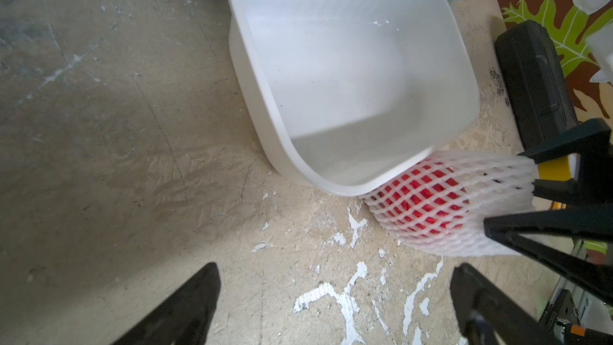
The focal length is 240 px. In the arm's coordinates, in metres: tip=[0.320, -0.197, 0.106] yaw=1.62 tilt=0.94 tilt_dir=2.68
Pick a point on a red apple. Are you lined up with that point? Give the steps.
Red apple: at (422, 190)
Going straight down, the gripper lands at: (265, 254)
Offset right in the image ≈ 0.095 m
Offset up in the image ≈ 0.041 m
Image right, in the arm's axes = (cos(yaw), sin(yaw)) = (cos(1.62), sin(1.62)) = (-0.049, 0.999)
Image up, in the arm's axes = (-sin(yaw), cos(yaw)) = (-0.999, -0.049)
Move = offset right × image right + offset up × image up = 0.095 × (-0.049, 0.999) + 0.041 × (-0.999, -0.049) = (-0.046, 0.093) m
Goal = tip + move = (0.320, -0.197) + (-0.046, 0.093) = (0.274, -0.104) m
Distance to move = √((-0.046)² + 0.093²) = 0.104 m
Lined up (within 0.02 m)? 0.104 ≥ 0.02, so no
